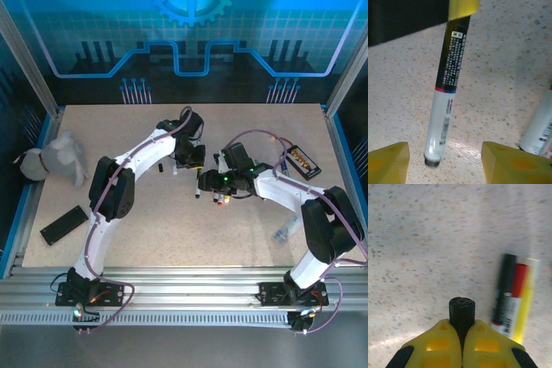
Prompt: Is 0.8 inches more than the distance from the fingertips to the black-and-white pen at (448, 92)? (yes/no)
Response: No

